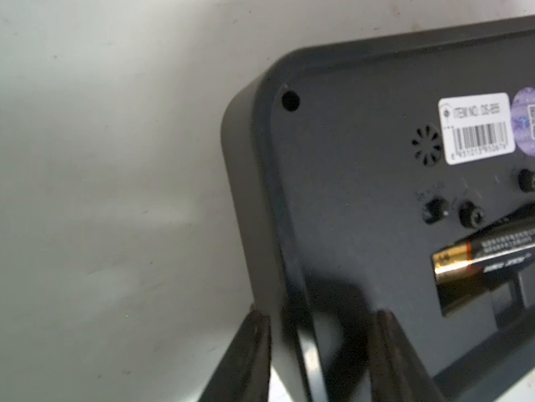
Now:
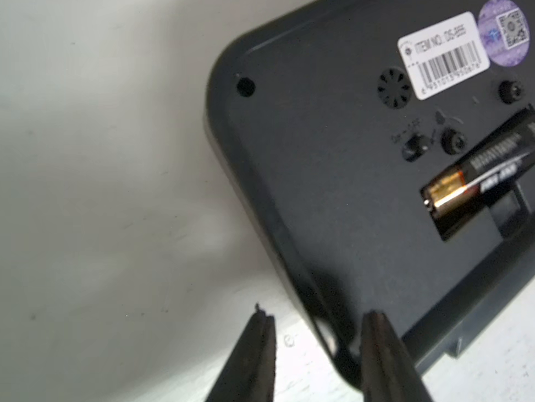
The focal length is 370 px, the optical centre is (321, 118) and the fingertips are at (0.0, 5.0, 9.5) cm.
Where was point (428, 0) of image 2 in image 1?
[473, 70]
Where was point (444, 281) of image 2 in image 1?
[437, 359]
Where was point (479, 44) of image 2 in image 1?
[509, 126]
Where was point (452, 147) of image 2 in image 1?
[470, 221]
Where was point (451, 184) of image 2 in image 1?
[457, 256]
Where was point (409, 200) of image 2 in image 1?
[419, 263]
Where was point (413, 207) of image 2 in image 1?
[421, 272]
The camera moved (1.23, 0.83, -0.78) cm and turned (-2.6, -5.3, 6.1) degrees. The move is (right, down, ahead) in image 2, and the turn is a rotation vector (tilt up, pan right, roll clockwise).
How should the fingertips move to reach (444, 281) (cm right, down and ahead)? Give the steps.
Same point in image 1: (437, 359)
Lens distortion: small
With the camera's turn undone = (437, 359) rotated by (2.6, 5.3, -6.1) degrees = (497, 329)
Disparity in x = 497 - 444 = 53 px
Pixels from centre = 497 - 321 = 176 px
Depth = (focal length * move right - pixels from centre * move ahead) / disparity = (370 * 1.23 - 176 * (-0.78)) / 53 = (455.1 - (-137.28)) / 53 = 592.38 / 53 = 11.2 cm
Right of the camera: about 3.7 cm
Down from the camera: about 4.6 cm
From the fingertips = (right, down, depth) - fingertips = (3.7, 4.6, 11.2) - (0.0, 5.0, 9.5) = (3.7, -0.4, 1.7) cm
Between the fingers? no
